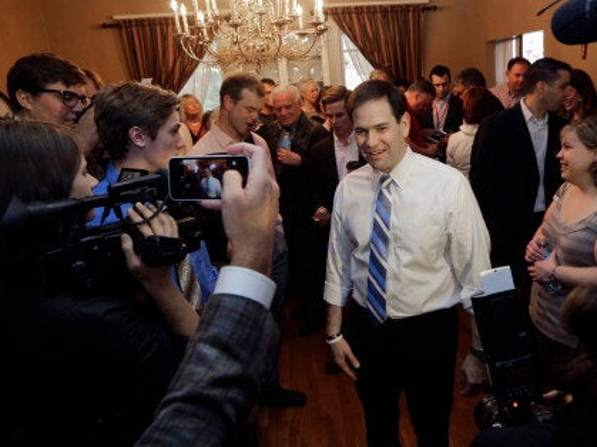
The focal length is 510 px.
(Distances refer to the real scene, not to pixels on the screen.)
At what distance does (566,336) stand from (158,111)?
1.75m

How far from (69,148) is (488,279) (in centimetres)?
98

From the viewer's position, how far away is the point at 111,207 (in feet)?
3.47

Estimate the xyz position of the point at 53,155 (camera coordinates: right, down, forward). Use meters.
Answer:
(-0.51, -0.14, 1.12)

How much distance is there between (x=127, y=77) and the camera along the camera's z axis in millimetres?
8718

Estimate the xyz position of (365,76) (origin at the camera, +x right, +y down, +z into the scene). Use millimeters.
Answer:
(1243, -2721, 9297)

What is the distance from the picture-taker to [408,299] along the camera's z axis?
5.89 ft

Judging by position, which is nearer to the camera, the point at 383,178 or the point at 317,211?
the point at 383,178

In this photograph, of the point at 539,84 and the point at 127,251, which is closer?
the point at 127,251

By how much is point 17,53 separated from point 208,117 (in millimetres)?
2975

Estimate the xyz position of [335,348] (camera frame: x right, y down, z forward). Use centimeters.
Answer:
(14, 47, 192)

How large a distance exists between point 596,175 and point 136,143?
1.78 metres

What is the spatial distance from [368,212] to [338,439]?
139cm

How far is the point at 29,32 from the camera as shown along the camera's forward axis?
757 cm

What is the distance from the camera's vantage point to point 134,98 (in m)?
1.74

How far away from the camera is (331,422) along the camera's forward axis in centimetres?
280

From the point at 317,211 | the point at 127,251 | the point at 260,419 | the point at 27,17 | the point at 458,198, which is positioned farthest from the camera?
the point at 27,17

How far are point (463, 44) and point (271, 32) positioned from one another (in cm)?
443

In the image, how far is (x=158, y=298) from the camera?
1.27 m

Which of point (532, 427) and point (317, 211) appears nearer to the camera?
point (532, 427)

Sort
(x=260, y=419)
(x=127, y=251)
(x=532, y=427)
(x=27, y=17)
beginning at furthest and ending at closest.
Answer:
(x=27, y=17) → (x=260, y=419) → (x=127, y=251) → (x=532, y=427)

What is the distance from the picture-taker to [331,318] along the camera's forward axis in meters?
1.96

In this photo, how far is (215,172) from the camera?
1.15 metres
